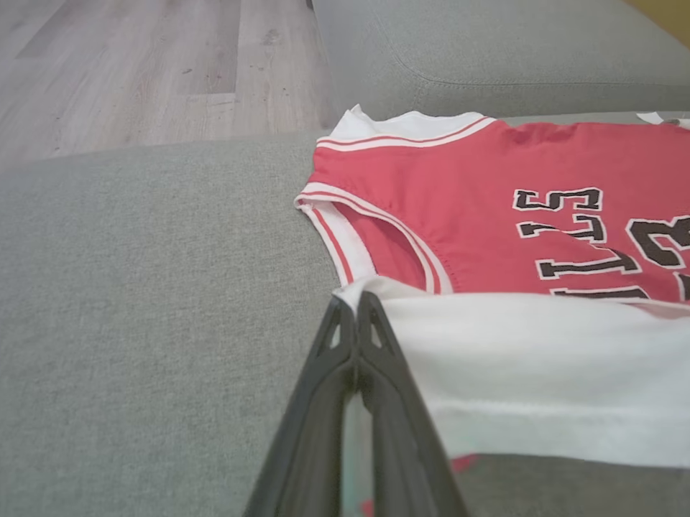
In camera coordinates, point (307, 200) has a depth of 23.7 centimetres.
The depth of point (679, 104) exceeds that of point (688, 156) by 21.2 centimetres.
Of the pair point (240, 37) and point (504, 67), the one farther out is point (240, 37).
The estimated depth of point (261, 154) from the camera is 29.2 centimetres.
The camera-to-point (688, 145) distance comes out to 30.0 centimetres.
